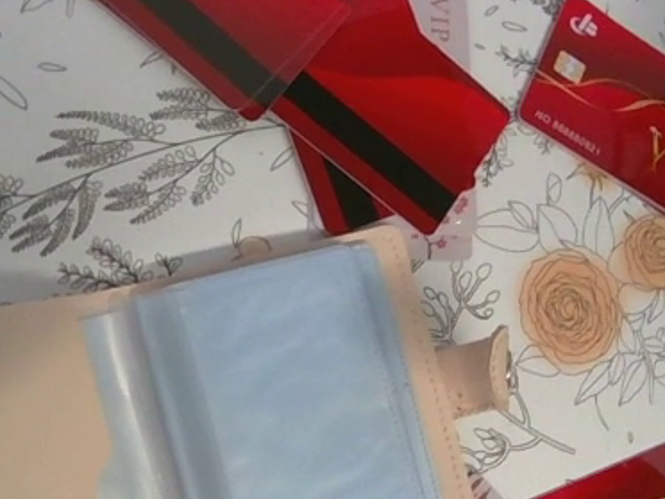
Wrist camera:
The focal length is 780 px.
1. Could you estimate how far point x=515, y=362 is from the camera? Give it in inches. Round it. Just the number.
10
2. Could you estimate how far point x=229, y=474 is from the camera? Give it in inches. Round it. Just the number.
8
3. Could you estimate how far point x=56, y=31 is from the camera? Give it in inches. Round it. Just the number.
9
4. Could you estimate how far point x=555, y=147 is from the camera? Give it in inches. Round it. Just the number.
10
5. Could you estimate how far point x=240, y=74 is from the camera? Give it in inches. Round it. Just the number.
9
